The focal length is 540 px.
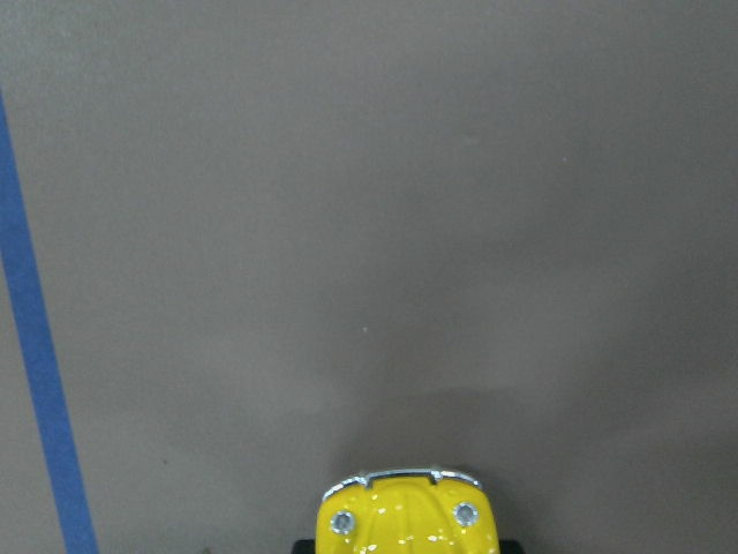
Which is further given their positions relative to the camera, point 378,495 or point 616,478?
point 616,478

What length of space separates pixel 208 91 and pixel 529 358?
0.400 feet

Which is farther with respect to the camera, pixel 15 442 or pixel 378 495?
pixel 15 442

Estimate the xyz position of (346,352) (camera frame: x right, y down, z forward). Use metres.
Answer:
(-0.007, 0.022, 0.160)

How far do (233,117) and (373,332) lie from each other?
7.4 cm

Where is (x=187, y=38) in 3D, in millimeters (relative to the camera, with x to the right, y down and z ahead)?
(-52, -68, 152)

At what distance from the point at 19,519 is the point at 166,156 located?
12.3cm

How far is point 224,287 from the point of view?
0.159 meters

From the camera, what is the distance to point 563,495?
0.168m

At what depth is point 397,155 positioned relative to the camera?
155 mm

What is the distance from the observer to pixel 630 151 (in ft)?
0.506

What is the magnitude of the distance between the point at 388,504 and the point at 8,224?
5.32 inches

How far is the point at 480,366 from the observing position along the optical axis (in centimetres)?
16.0

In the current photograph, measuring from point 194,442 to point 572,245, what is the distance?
129 millimetres

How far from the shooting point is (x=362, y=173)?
155 millimetres

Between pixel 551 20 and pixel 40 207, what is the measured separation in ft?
0.514

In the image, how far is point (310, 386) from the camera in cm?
16.1

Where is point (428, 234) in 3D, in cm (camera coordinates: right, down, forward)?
(1.7, -1.3, 15.7)

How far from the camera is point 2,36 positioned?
0.152 m

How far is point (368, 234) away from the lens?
0.157 metres

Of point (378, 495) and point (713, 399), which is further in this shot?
point (713, 399)
